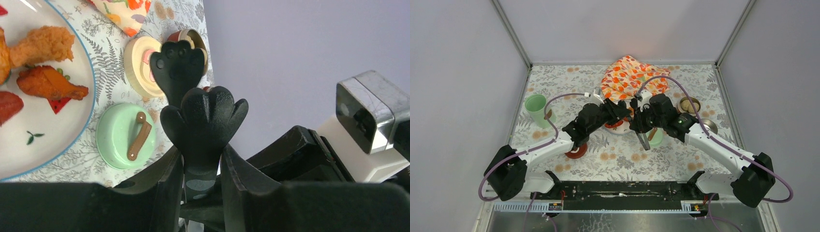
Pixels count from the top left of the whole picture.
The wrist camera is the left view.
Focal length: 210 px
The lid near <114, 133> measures 4.1 in across.
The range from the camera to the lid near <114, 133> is 11.8 in.
